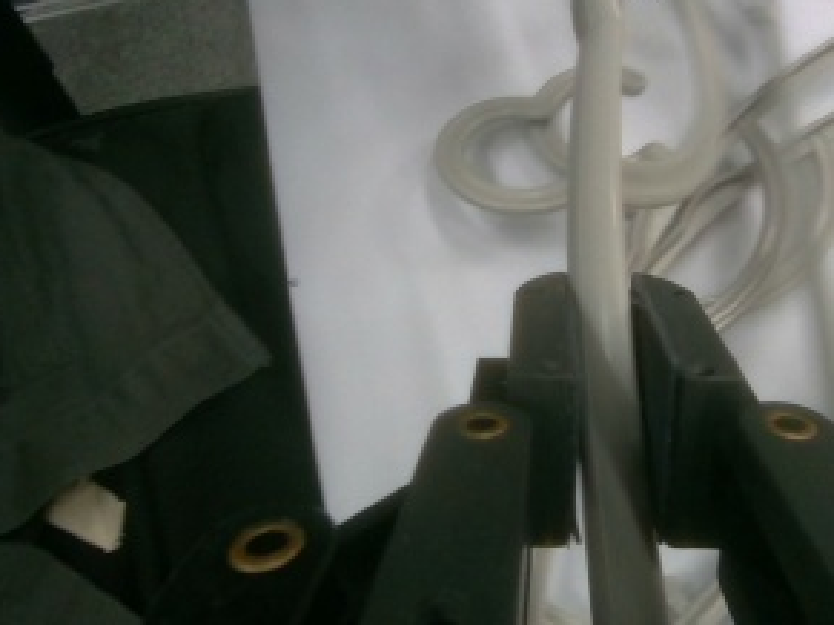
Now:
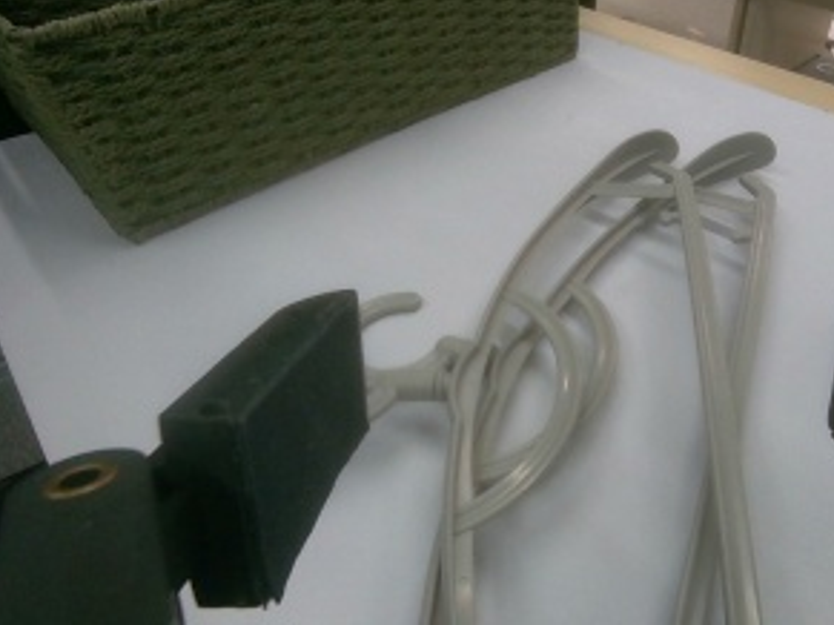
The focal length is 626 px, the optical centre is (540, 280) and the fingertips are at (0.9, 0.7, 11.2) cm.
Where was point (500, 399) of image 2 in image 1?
[682, 241]
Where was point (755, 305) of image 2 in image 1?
out of view
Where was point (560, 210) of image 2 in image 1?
out of view
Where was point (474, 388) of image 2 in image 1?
[663, 219]
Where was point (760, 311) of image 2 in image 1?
out of view
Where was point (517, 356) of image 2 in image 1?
[720, 199]
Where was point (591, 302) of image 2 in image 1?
[832, 166]
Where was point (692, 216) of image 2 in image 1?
out of view
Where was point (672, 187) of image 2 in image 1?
out of view
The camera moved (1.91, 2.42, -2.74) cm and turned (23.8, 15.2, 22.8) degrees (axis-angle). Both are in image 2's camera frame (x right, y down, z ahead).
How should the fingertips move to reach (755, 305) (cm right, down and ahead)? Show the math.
In image 1: out of view, so can't triangulate
Estimated depth: about 29.5 cm
Right of the camera = (x - centre x) * depth / focal length = (755 - 540) * 29.5 / 626 = 10.1 cm
Down from the camera = (y - centre y) * depth / focal length = (305 - 280) * 29.5 / 626 = 1.2 cm
Offset = (right, down, depth) - fingertips = (10.1, 1.2, 29.5) - (0.9, 0.7, 11.2) = (9.2, 0.5, 18.3) cm
Between the fingers? no
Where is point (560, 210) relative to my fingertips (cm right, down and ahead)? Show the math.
In image 1: out of view, so can't triangulate
Estimated depth: about 35.2 cm
Right of the camera = (x - centre x) * depth / focal length = (560 - 540) * 35.2 / 626 = 1.1 cm
Down from the camera = (y - centre y) * depth / focal length = (210 - 280) * 35.2 / 626 = -3.9 cm
Offset = (right, down, depth) - fingertips = (1.1, -3.9, 35.2) - (0.9, 0.7, 11.2) = (0.2, -4.6, 24.0) cm
Between the fingers? no
